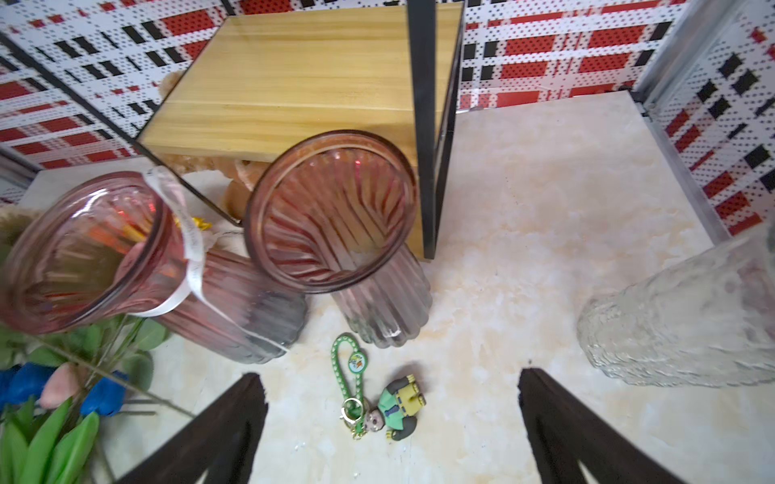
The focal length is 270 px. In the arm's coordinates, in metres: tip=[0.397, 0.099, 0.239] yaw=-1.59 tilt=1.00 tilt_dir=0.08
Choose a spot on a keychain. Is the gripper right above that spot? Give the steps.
Keychain: at (396, 408)
Going straight down, the gripper lands at: (422, 403)
Gap right in the picture ~ -0.027 m
Gap up in the picture ~ -0.006 m
Picture right, in the arm's axes = (cos(yaw), sin(yaw)) = (cos(-1.59), sin(-1.59)) = (-0.019, -1.000)
Picture up, in the arm's axes = (-sin(yaw), cos(yaw)) = (1.000, -0.019)
Move = gap right * picture right + gap up * picture up = -0.027 * (-0.019, -1.000) + (-0.006) * (1.000, -0.019) = (-0.005, 0.027) m
Goal = tip + move = (0.397, 0.099) + (-0.005, 0.027) = (0.392, 0.126) m
Length of the move = sqrt((-0.005)**2 + 0.027**2) = 0.027 m
Lined up (within 0.02 m)? 0.027 >= 0.02, so no
